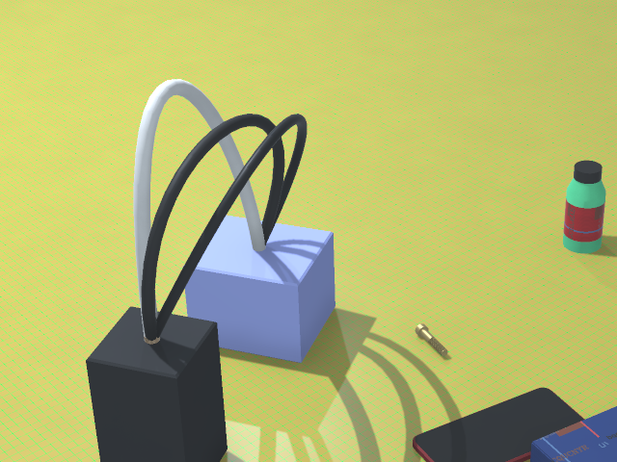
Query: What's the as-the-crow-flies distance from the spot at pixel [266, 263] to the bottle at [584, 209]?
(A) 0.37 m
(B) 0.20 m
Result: (A)
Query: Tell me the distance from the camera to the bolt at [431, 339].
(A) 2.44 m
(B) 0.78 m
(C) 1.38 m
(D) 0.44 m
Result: (C)
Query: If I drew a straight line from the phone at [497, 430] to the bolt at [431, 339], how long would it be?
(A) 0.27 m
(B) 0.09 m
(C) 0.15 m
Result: (C)
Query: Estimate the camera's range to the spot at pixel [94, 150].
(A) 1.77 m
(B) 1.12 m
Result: (A)
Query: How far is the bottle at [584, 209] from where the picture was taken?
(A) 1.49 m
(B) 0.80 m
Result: (A)
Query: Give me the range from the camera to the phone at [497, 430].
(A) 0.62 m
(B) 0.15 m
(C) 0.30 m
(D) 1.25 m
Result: (D)
